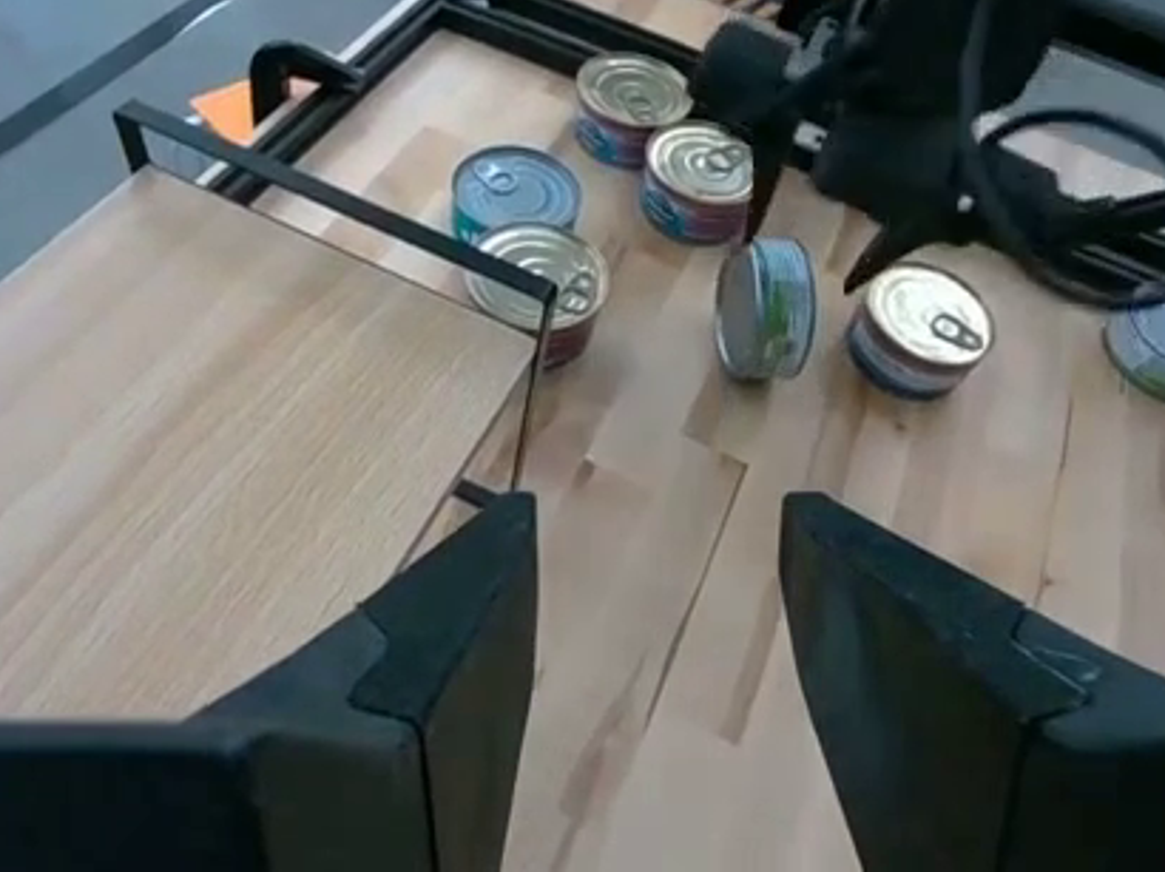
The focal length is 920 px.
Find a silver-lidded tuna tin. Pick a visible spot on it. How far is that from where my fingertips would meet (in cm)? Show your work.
Where the fingertips would meet: at (664, 529), depth ~ 11.0 cm
Silver-lidded tuna tin: at (762, 276), depth ~ 51.9 cm
Forward = object depth - fingertip depth = 51.9 - 11.0 = 40.9 cm
Right of the fingertips ~ 9.4 cm
Down from the fingertips ~ -7.1 cm
Straight-line distance = sqrt(forward**2 + right**2 + down**2) = sqrt(40.9**2 + 9.4**2 + (-7.1)**2) = 42.6 cm
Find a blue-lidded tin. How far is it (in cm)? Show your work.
Pixel: (510, 180)
Opposite edges: (453, 197), (577, 182)
Size in the image = sqrt((577 - 453)**2 + (197 - 182)**2) = 125 px
Real size ~ 8.4 cm
Depth = focal length * real size / size in the image = 920 * 8.4 / 125 = 61.8 cm
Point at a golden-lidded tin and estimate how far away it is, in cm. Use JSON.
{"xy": [922, 328], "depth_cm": 57.3}
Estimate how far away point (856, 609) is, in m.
0.082
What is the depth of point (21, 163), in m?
1.740
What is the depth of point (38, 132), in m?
1.798
